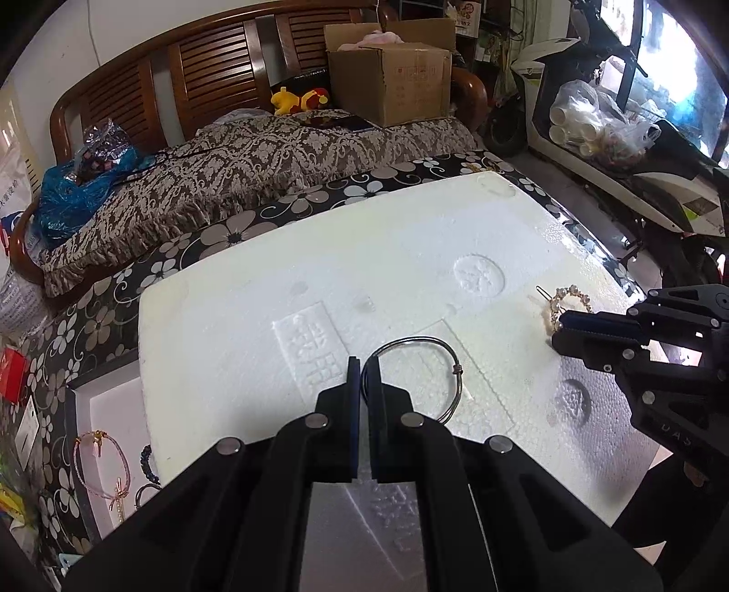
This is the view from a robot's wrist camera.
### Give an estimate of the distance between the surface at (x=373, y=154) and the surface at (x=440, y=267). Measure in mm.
642 millimetres

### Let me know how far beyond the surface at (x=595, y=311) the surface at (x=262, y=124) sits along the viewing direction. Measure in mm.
699 millimetres

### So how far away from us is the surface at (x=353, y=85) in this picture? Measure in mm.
759 millimetres

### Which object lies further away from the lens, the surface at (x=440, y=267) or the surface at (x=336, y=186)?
the surface at (x=336, y=186)

